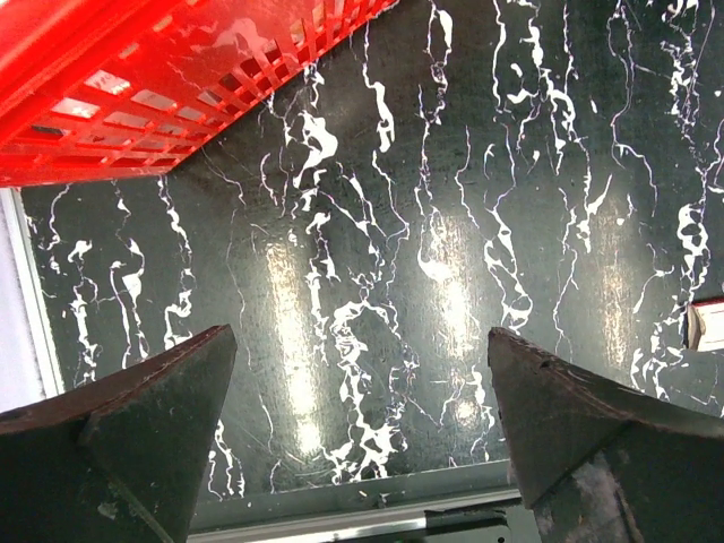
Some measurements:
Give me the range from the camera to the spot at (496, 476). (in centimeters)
39.7
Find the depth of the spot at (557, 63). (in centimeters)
34.5
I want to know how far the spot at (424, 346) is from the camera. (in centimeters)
37.0
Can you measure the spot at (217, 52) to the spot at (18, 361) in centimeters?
31.2
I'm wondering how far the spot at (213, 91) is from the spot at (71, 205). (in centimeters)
18.4
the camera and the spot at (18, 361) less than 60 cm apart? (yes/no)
yes
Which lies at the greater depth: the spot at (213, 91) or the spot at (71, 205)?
spot at (71, 205)
